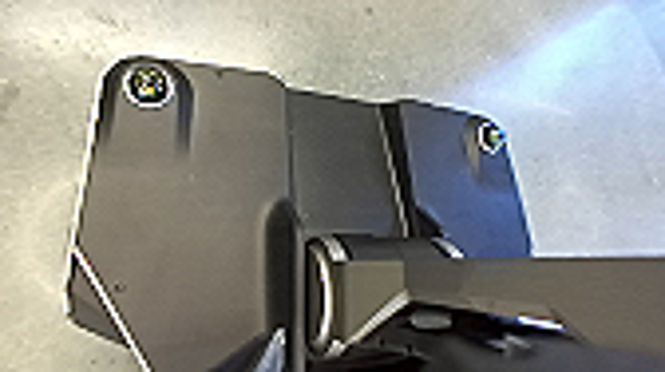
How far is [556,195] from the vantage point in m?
1.140

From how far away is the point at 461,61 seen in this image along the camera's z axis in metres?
1.081

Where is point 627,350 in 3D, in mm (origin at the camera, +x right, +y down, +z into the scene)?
(136, 76, 165)

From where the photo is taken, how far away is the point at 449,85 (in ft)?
3.424

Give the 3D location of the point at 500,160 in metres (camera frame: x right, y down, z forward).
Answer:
(0.301, -0.046, 0.643)

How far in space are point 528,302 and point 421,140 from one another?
405mm

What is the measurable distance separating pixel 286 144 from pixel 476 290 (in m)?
0.312

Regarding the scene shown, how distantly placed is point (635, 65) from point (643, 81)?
0.240ft

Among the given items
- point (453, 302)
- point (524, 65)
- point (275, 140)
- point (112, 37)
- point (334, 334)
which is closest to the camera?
point (453, 302)

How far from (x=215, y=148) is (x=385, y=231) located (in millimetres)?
271

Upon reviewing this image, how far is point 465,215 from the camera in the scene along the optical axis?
57.2 centimetres

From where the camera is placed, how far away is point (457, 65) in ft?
3.515

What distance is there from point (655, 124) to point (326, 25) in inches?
56.09

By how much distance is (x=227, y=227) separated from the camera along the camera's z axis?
42.0 centimetres

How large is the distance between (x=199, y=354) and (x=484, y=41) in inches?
46.19

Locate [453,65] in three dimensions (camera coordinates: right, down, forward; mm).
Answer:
(358, -358, 1066)

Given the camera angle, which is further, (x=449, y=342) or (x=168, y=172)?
(x=168, y=172)

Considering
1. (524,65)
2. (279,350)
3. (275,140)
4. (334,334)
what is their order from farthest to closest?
(524,65) → (275,140) → (334,334) → (279,350)

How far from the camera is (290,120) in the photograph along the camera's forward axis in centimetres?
54.0

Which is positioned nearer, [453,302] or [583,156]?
[453,302]

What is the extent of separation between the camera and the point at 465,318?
0.967 ft

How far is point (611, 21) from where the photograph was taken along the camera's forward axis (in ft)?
4.871

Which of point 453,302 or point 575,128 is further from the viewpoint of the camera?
point 575,128
